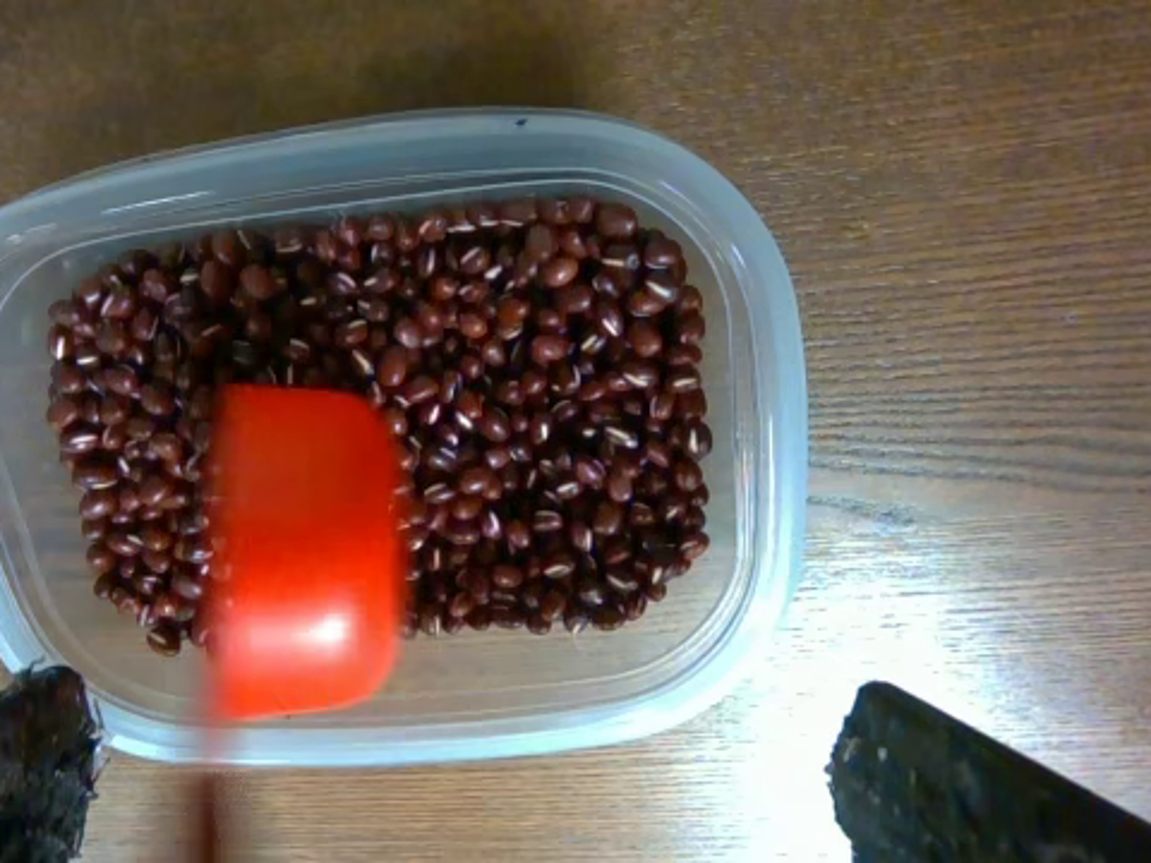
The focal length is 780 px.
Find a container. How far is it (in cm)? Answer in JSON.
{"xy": [495, 693], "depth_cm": 16.2}
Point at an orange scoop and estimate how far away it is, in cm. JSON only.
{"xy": [303, 612], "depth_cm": 14.9}
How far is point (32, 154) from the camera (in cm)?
20.2
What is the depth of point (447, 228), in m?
0.157
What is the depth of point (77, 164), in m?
0.202
